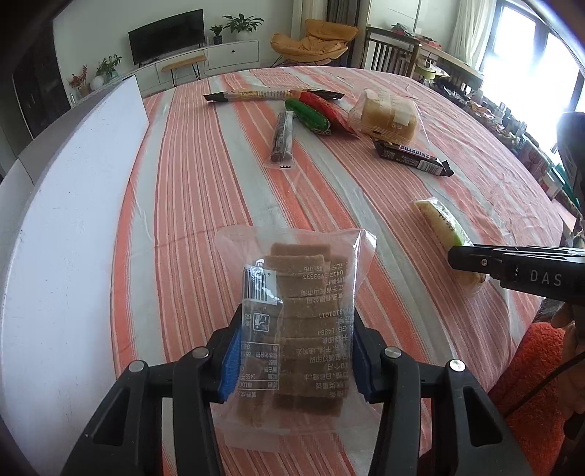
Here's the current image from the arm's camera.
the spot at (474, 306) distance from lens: 14.2 centimeters.
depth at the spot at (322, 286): 11.5 centimeters.
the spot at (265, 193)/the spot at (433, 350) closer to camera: The spot at (433, 350).
